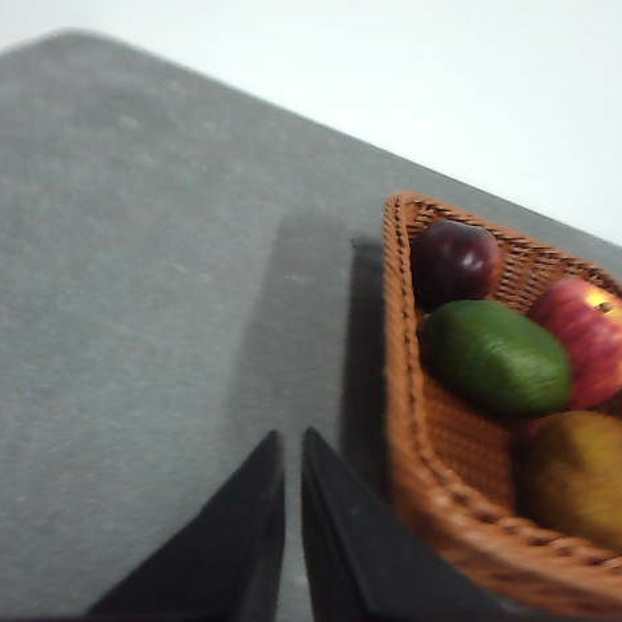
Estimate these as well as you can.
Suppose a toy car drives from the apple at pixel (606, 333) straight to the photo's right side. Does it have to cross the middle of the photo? No
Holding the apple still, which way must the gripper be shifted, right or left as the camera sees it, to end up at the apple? Right
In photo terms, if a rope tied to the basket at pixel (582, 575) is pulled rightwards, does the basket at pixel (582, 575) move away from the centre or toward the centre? Away from the centre
